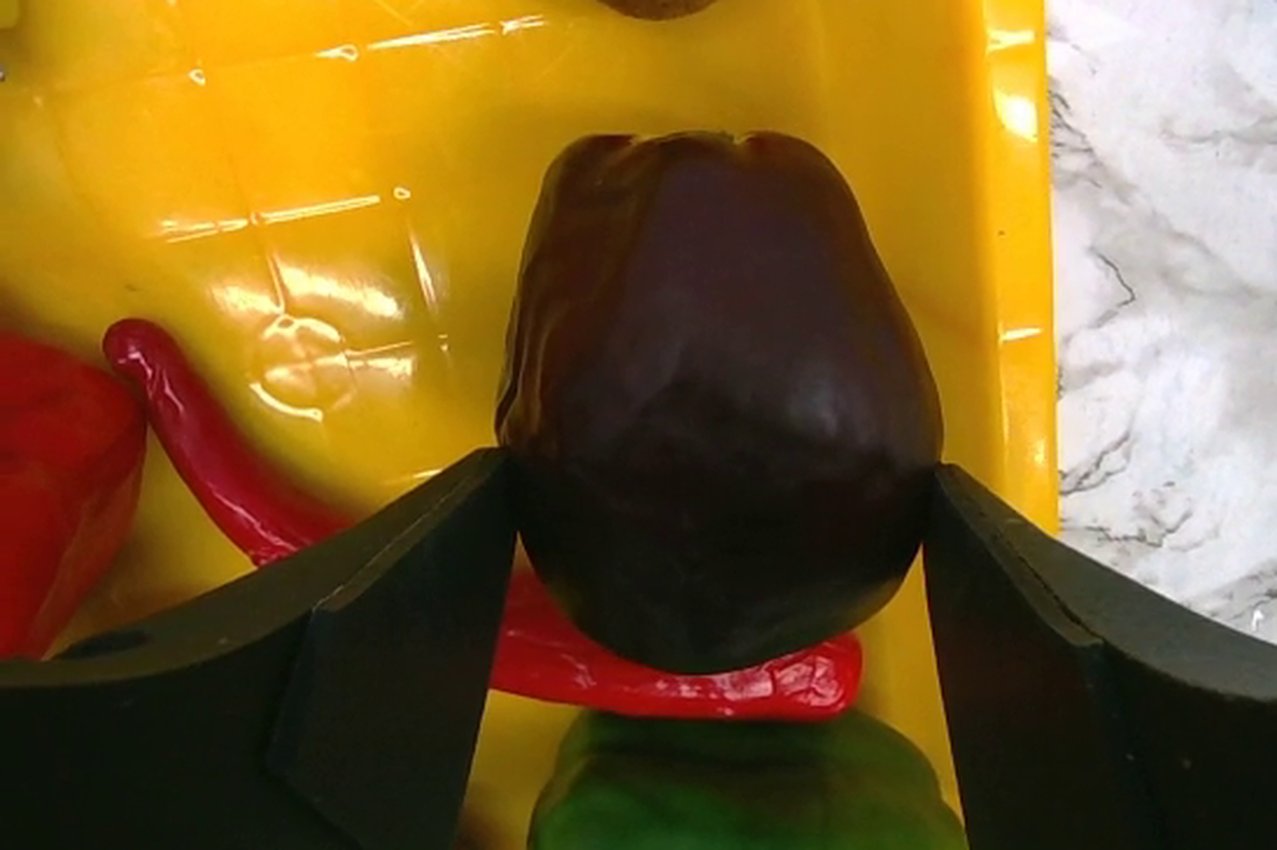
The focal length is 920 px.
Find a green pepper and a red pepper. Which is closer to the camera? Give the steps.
Green pepper: at (665, 820), depth ≈ 17.2 cm
Red pepper: at (71, 420), depth ≈ 14.9 cm
Comparison: 14.9 < 17.2
Answer: red pepper
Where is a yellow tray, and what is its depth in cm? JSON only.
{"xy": [297, 82], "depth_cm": 15.9}
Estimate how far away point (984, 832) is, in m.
0.104
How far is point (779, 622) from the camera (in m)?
0.131
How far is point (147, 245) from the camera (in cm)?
16.3
